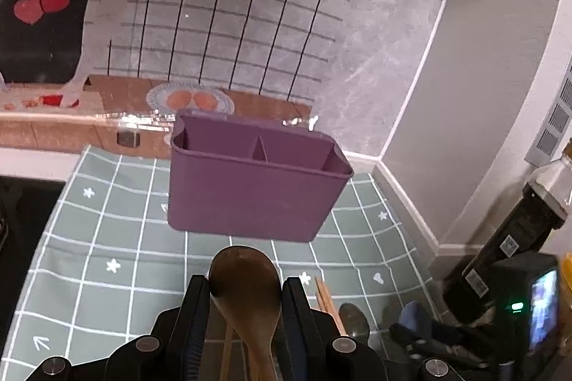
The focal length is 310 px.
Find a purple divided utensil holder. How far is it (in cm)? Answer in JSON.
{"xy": [241, 177], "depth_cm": 30.0}
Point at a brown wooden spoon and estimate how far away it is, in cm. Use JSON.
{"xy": [243, 280], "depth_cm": 12.3}
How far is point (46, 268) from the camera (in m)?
0.251
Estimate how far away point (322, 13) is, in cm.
33.4
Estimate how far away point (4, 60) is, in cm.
30.7
